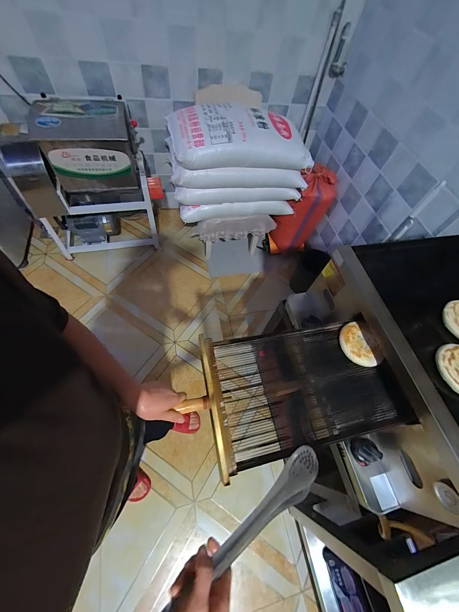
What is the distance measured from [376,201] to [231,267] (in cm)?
99.7

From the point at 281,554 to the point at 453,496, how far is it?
89.4 centimetres

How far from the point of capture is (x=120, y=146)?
41.85 inches

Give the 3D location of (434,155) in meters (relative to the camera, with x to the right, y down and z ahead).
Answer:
(0.896, -0.659, 1.044)

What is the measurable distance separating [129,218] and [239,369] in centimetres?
158.3

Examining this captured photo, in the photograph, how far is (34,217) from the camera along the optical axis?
62.17 inches

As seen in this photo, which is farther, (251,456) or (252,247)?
(252,247)

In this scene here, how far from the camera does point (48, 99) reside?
106.1 cm

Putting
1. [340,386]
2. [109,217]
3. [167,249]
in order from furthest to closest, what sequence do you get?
[167,249], [109,217], [340,386]

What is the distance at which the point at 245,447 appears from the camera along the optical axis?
0.51m

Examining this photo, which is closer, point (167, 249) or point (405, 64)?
point (405, 64)

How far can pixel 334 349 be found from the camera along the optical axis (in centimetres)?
64.8

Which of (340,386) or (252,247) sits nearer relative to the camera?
(340,386)

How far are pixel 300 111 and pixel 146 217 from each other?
4.228 feet

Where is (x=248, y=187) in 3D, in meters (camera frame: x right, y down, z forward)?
(0.106, -0.671, 1.349)

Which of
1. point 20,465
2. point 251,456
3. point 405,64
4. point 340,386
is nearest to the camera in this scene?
point 20,465

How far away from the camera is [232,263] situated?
1852mm

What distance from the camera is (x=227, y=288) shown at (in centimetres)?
172.4

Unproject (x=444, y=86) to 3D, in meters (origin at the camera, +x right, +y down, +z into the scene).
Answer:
(0.875, -0.893, 0.972)

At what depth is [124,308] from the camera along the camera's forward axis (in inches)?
57.43

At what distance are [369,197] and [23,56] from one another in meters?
1.72

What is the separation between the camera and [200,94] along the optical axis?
4.390 feet

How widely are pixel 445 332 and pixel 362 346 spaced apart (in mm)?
209
